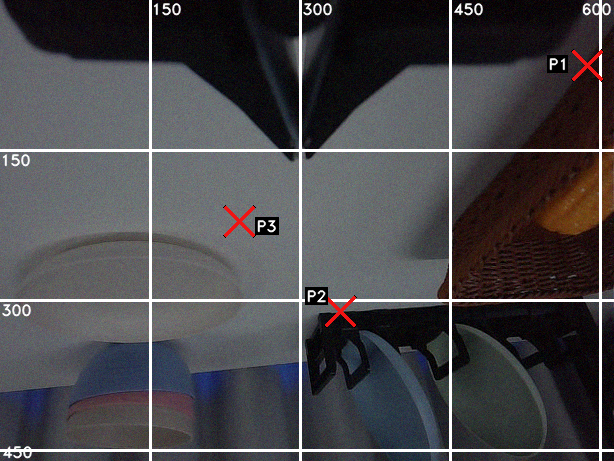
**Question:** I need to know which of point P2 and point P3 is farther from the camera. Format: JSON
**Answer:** {"estimate": "point P2"}

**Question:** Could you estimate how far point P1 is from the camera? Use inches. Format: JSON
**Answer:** {"estimate_in": 10.5}

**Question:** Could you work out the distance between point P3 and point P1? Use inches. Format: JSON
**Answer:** {"estimate_in": 10.5}

